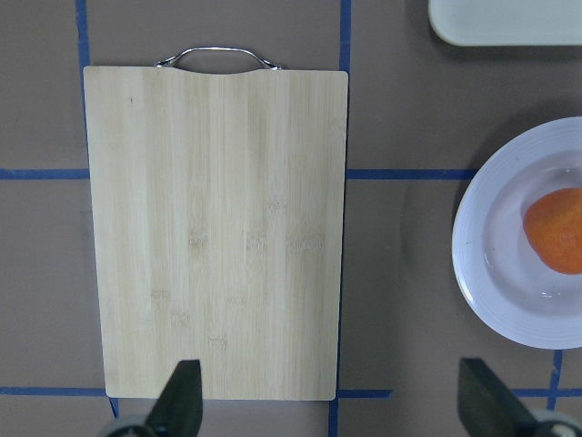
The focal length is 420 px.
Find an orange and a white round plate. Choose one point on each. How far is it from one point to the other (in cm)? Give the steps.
Orange: at (552, 220), depth ≈ 38.1 cm
White round plate: at (530, 302), depth ≈ 41.9 cm
Gap across the image ≈ 8.2 cm
Depth gap = 41.9 − 38.1 = 3.8 cm
Straight-line distance = √(gap across the image² + depth gap²) = √(8.2² + 3.8²) = 9.0 cm
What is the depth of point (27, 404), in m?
0.46
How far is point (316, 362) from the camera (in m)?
0.44
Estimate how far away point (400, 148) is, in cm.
40.9
